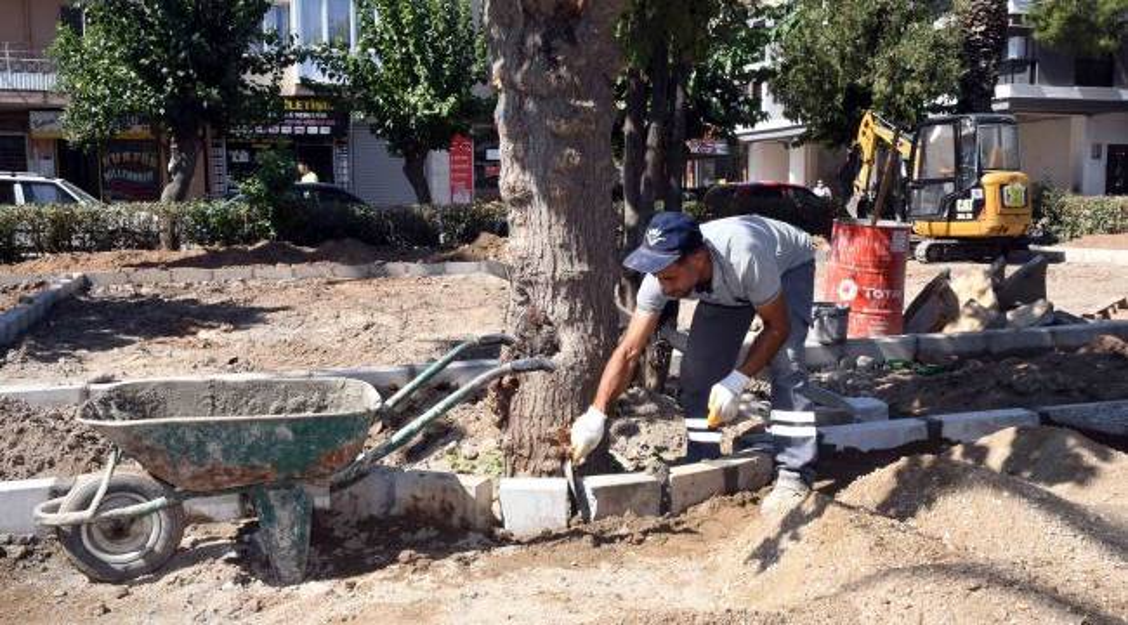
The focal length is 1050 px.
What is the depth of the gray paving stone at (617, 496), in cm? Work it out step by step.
Endpoints: (585, 498), (662, 493)
True size ≈ 31.5 cm
Apparent size = √((662 - 585)² + (498 - 493)²) = 77 px
Depth = focal length · true size / apparent size = 1050 · 31.5 / 77 = 429.5 cm
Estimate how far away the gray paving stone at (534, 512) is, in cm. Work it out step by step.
Endpoints: (499, 508), (570, 508)
True size ≈ 29.1 cm
Apparent size = 570 - 499 = 71 px
Depth = focal length · true size / apparent size = 1050 · 29.1 / 71 = 430.4 cm
